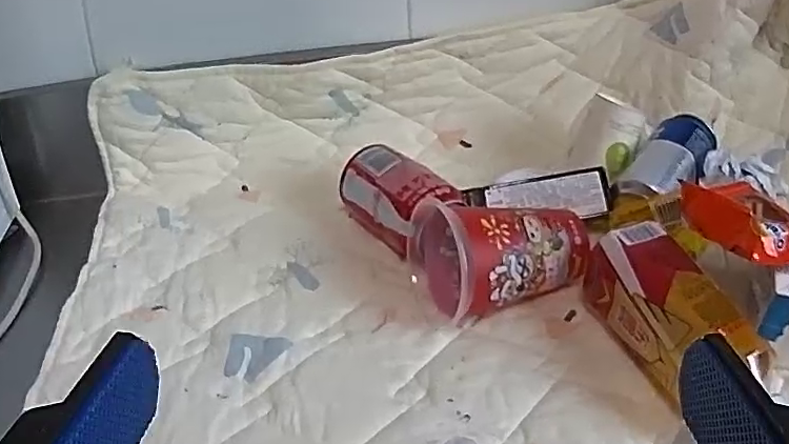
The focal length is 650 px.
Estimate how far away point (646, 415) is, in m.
0.36
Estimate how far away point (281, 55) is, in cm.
63.9
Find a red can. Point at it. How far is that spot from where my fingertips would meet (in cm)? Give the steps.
Where the fingertips would meet: pixel (418, 325), depth: about 13.1 cm
Red can: pixel (381, 186), depth: about 51.2 cm
Ahead = object depth - fingertip depth = 51.2 - 13.1 = 38.1 cm
Right of the fingertips: about -3.0 cm
Down from the fingertips: about -1.1 cm
Straight-line distance = sqrt(ahead^2 + right^2 + down^2) = sqrt(38.1^2 + (-3.0)^2 + (-1.1)^2) = 38.2 cm
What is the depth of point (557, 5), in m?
0.68
